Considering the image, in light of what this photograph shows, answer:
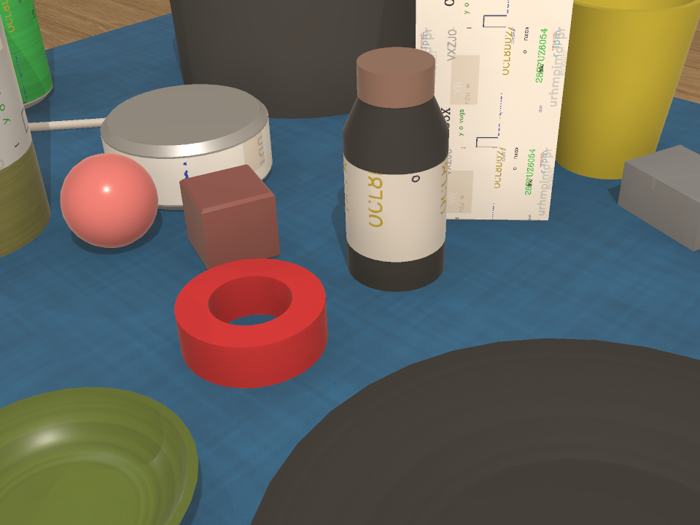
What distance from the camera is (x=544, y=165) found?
15.14 inches

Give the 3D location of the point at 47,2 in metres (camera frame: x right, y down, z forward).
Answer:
(-1.012, -0.871, 2.845)

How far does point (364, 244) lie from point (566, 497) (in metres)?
0.135

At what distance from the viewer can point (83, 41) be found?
0.638 metres

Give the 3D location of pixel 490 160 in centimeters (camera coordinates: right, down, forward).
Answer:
(6.4, -4.6, 38.5)

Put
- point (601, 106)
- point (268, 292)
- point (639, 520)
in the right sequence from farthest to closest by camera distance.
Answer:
point (601, 106) > point (268, 292) > point (639, 520)

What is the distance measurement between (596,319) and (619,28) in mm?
137

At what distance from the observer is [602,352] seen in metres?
0.291

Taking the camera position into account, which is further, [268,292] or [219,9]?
[219,9]

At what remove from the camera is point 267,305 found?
1.125 feet

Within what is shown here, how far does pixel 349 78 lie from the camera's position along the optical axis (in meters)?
0.500

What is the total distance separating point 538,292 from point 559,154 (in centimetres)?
11.9

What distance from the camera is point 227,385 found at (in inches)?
12.18

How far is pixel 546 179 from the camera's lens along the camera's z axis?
0.388m

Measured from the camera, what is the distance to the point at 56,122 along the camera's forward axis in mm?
502

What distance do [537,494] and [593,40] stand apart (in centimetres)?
22.4

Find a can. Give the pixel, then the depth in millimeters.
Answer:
(189, 135), 410 millimeters

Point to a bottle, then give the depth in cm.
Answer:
(396,172), 32.6 cm

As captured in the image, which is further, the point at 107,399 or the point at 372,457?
the point at 107,399
